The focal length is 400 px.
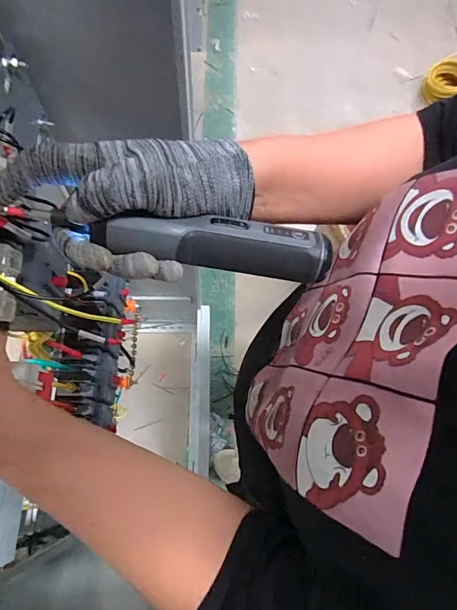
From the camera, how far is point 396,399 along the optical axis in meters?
0.188

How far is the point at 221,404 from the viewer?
4.291 feet

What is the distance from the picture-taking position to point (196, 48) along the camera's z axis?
1.824m

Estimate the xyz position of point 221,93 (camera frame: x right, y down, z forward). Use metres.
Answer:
(-0.029, -0.919, 1.751)

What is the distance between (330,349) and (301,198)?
116mm

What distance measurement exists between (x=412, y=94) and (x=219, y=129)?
3.098ft

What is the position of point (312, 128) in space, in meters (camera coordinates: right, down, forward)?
(0.386, -0.809, 1.845)

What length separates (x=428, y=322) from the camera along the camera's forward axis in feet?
0.668

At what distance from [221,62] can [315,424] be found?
78.01 inches

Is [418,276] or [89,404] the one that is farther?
[89,404]

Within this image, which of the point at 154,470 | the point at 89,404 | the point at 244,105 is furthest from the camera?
the point at 244,105

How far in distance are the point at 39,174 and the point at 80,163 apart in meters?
0.028

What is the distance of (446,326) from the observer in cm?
19.5

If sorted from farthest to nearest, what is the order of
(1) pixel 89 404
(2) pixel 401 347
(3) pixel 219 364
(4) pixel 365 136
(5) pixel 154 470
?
(3) pixel 219 364 > (1) pixel 89 404 > (4) pixel 365 136 > (5) pixel 154 470 > (2) pixel 401 347

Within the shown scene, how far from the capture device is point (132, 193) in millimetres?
228

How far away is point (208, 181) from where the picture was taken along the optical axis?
0.241 metres

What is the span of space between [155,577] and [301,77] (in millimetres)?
1985

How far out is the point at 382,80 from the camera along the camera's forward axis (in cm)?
187.1

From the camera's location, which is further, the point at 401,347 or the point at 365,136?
the point at 365,136

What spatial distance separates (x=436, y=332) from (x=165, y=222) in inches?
6.43

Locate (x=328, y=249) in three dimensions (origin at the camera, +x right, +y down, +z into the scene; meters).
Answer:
(0.066, -0.037, 0.266)

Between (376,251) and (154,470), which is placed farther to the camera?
(154,470)

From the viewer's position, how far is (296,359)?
0.270 m
